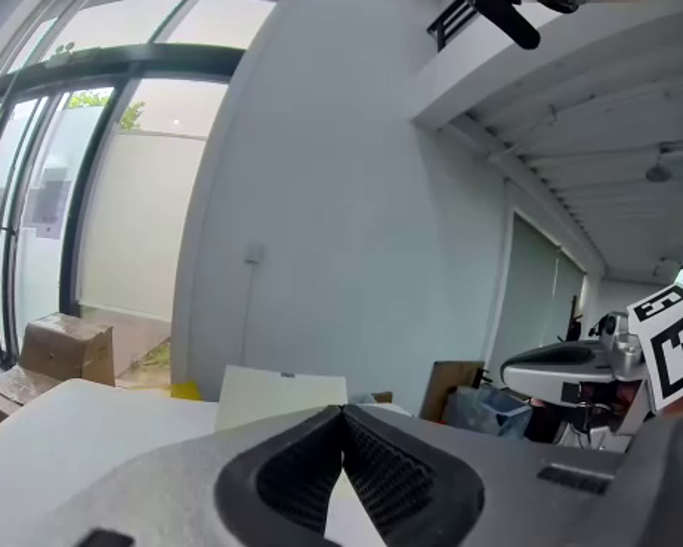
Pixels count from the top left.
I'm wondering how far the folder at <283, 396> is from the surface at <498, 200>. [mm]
Somewhere around 2239mm.
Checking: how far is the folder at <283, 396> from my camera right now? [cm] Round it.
It's 48cm away.
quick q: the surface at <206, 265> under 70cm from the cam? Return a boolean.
false
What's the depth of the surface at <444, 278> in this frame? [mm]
1510mm.
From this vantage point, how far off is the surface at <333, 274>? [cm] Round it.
124cm, roughly.
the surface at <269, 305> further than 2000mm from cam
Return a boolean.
false
